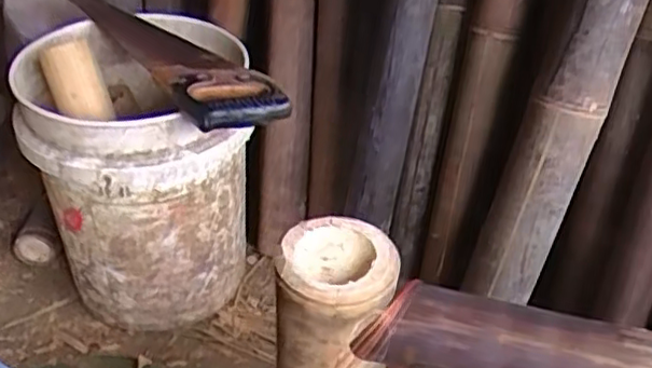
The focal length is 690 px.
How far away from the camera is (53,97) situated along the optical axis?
2.815 feet

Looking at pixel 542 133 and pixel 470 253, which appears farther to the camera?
pixel 470 253

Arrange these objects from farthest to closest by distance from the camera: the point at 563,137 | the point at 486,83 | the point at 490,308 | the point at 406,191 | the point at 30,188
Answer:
the point at 30,188 → the point at 406,191 → the point at 486,83 → the point at 563,137 → the point at 490,308

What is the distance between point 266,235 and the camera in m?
1.094

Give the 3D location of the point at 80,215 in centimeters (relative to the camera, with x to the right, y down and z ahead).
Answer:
(-31.2, 4.0, 88.2)

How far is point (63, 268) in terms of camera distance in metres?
1.093

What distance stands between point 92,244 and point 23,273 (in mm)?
247

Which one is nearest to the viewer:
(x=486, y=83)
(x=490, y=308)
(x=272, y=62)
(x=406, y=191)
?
(x=490, y=308)

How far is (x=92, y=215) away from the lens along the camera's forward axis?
34.23 inches

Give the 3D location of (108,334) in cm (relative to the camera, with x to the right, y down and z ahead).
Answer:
(-31.5, 21.7, 100.3)

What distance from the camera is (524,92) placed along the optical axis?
82.4 centimetres

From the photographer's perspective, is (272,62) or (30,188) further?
(30,188)

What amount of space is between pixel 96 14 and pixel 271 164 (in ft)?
1.087

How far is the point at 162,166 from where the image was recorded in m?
0.814

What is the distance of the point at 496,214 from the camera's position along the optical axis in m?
0.781

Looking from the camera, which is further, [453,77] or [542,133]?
[453,77]

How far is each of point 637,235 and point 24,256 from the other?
2.888ft

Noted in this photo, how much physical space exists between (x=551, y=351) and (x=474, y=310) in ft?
0.173

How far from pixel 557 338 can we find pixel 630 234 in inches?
16.01

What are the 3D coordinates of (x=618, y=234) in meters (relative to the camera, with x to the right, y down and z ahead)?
(0.341, 0.059, 0.807)

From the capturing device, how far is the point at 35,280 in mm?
1073

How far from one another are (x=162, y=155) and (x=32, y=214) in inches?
15.18

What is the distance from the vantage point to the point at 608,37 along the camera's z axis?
686 mm
